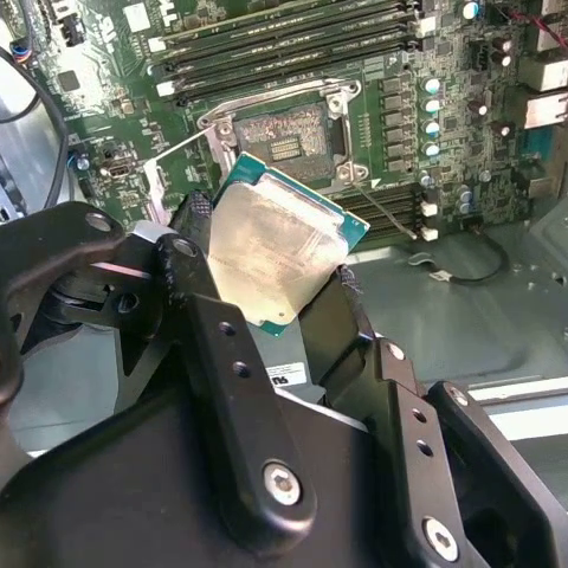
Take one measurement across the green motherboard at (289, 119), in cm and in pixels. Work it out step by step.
Real span ≈ 29.8 cm
Endpoints: (65, 119), (563, 119)
Span in pixels = 563 − 65 = 498 px
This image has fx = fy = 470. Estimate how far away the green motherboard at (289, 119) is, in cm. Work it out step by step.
Distance = focal length × real span / span in pixels = 470 × 29.8 / 498 = 28.1 cm
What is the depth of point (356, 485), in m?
0.076
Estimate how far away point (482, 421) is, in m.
0.103
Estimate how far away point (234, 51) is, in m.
0.271
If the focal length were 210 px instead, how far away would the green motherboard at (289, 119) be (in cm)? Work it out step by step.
Distance = focal length × real span / span in pixels = 210 × 29.8 / 498 = 12.6 cm
